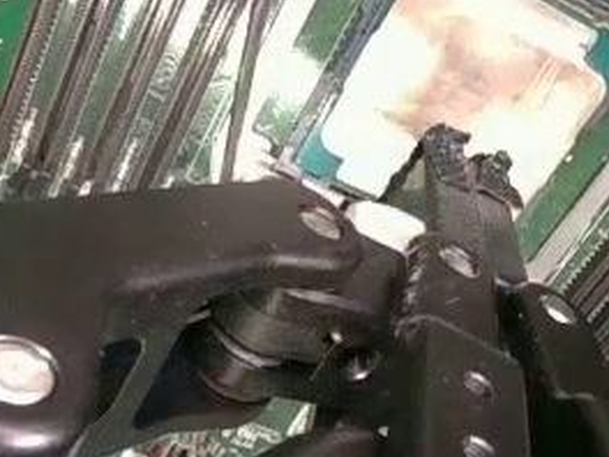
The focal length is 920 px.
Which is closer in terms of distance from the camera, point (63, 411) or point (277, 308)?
point (63, 411)

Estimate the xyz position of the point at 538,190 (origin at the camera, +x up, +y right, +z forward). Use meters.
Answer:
(0.008, 0.047, 0.181)

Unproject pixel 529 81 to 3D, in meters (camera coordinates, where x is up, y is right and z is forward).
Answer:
(0.027, 0.041, 0.164)

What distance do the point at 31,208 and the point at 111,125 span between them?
0.318 ft

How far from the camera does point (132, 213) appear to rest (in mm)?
98

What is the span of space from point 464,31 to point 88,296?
0.100 m

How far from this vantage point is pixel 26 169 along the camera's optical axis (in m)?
0.188

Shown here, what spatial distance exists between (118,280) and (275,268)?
0.070 ft

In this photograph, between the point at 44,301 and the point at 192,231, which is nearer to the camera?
the point at 44,301

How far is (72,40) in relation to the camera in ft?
0.574

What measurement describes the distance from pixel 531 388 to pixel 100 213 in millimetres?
54

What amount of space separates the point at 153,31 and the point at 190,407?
0.089 meters

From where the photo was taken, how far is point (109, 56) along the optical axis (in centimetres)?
17.7

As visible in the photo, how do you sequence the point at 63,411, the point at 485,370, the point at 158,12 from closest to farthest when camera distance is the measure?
the point at 63,411 → the point at 485,370 → the point at 158,12

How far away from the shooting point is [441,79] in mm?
166

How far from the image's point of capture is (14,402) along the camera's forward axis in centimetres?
6.8

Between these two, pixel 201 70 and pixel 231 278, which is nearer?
pixel 231 278

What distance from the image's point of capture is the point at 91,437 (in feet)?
0.312

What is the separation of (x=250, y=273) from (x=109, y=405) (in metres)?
0.020

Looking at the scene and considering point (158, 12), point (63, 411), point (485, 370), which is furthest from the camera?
point (158, 12)

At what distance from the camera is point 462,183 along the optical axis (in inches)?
5.98

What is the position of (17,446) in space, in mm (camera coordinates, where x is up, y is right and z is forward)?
(-15, -20, 66)

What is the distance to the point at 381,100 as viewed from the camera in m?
0.169
